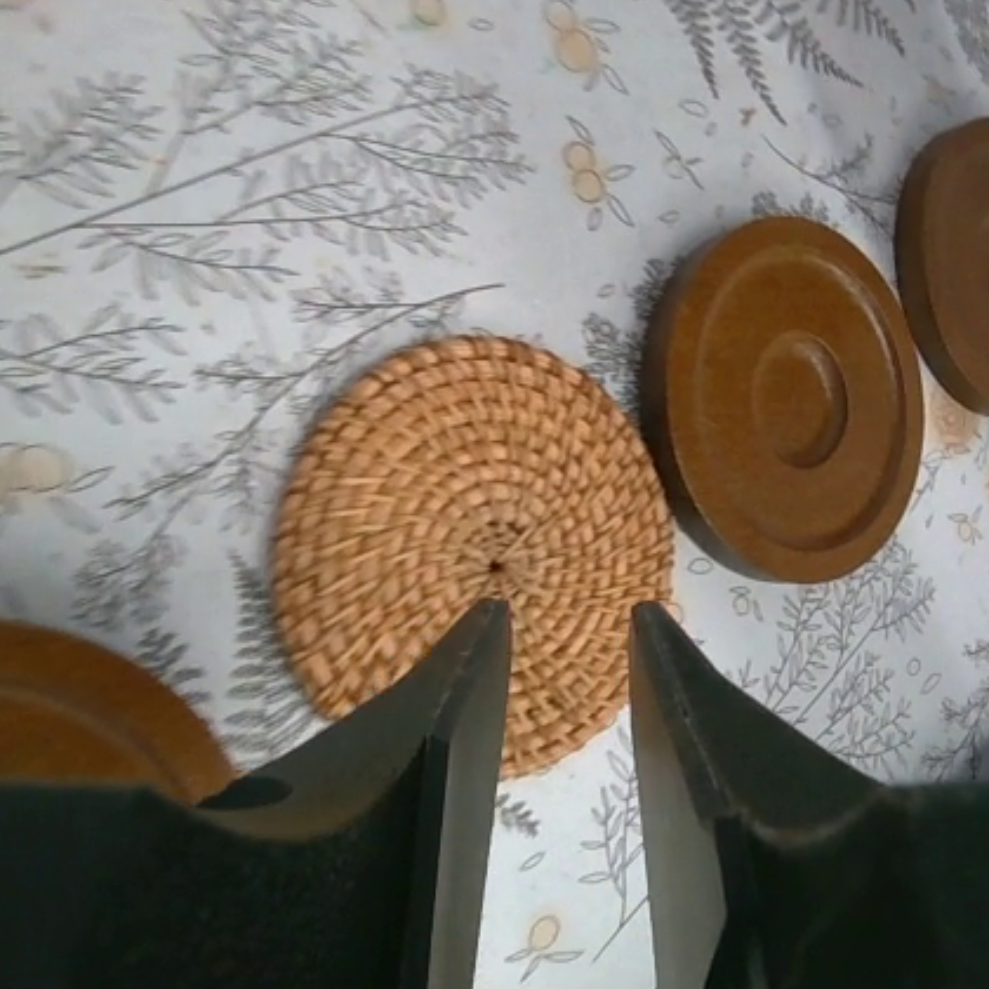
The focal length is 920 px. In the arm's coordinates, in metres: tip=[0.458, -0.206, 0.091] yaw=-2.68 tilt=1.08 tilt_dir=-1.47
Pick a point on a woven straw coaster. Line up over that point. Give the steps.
Woven straw coaster: pixel (476, 514)
Going straight down, the gripper lands at: (396, 606)
Gap right in the picture ~ 0.020 m
Gap up in the picture ~ 0.022 m
Picture right, in the arm's axes = (cos(yaw), sin(yaw)) = (cos(-2.68), sin(-2.68)) = (-0.895, -0.445)
Picture up, in the arm's axes = (-sin(yaw), cos(yaw)) = (0.445, -0.895)
Move = gap right * picture right + gap up * picture up = 0.020 * (-0.895, -0.445) + 0.022 * (0.445, -0.895) = (-0.008, -0.029) m
Goal = tip + move = (0.458, -0.206) + (-0.008, -0.029) = (0.450, -0.235) m
Distance to move = sqrt((-0.008)**2 + (-0.029)**2) = 0.030 m
Lined up before the move (within 0.02 m)? 0.030 >= 0.02, so no
